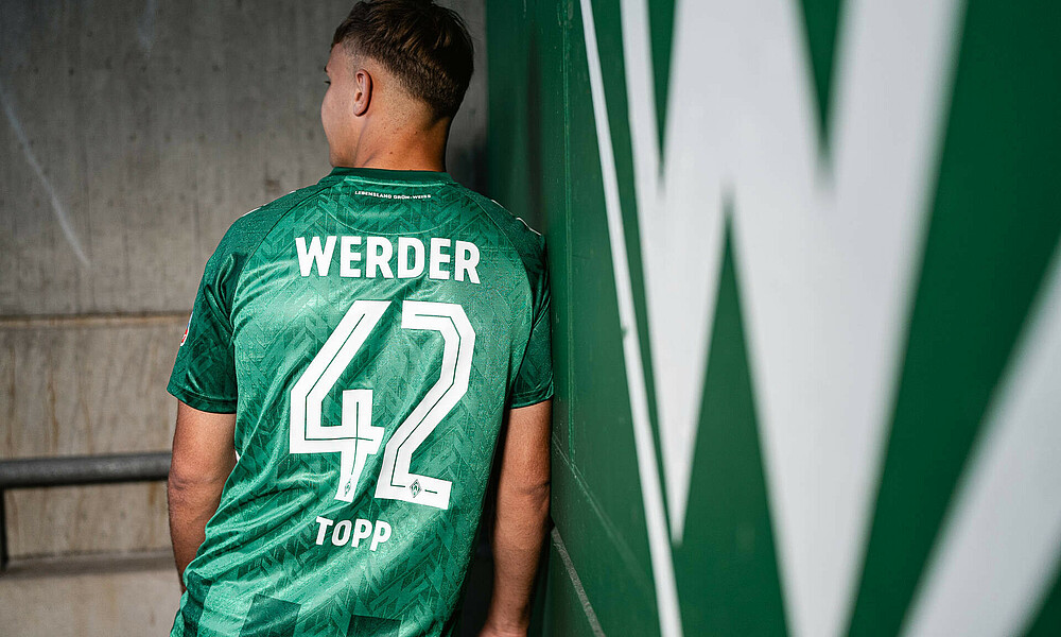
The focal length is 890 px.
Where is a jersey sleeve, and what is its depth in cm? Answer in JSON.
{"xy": [209, 344], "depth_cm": 110.6}
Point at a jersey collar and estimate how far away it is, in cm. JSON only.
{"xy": [388, 175], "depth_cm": 111.2}
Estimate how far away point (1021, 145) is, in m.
0.46
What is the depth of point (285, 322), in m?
1.06
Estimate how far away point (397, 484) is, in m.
1.11
